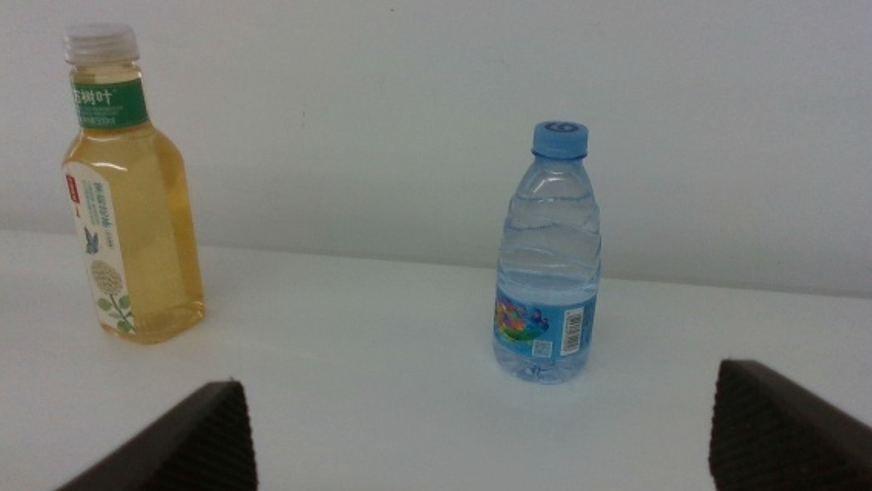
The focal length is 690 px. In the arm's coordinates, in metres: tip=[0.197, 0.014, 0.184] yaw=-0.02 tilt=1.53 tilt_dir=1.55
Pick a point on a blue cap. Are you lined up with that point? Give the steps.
Blue cap: pixel (560, 140)
Where the gripper would land if lowered vertically: below the picture
Offset right in the picture ≈ 0.058 m
Offset up in the picture ≈ 0.323 m
Picture right, in the arm's axes = (cos(yaw), sin(yaw)) = (cos(-0.02), sin(-0.02)) = (1.000, -0.020)
Picture up, in the arm's axes = (-sin(yaw), cos(yaw)) = (0.020, 1.000)
Move = offset right × picture right + offset up × picture up = 0.058 × (1.000, -0.020) + 0.323 × (0.020, 1.000) = (0.064, 0.322) m
New position = tip + move = (0.197, 0.014) + (0.064, 0.322) = (0.261, 0.336) m
Distance to move = √(0.064² + 0.322²) = 0.328 m
Lined up (within 0.02 m)? 0.328 ≥ 0.02, so no
